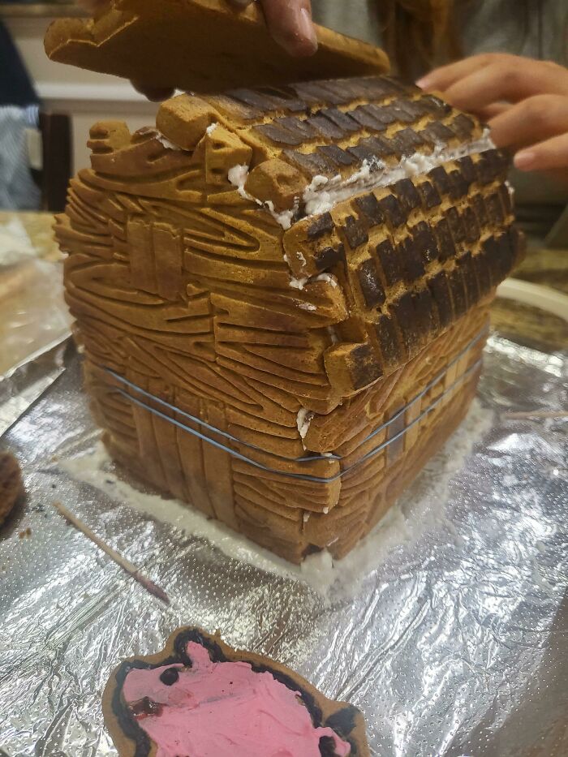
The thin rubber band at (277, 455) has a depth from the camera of 38.0 cm.
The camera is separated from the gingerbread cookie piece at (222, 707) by 36.0 cm.
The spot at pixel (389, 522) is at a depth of 44.8 cm.
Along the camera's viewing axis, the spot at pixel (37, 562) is 42.3 cm out.
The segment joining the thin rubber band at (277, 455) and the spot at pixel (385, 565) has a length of 8.8 cm.
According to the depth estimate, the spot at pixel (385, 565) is 42.6 cm from the camera.
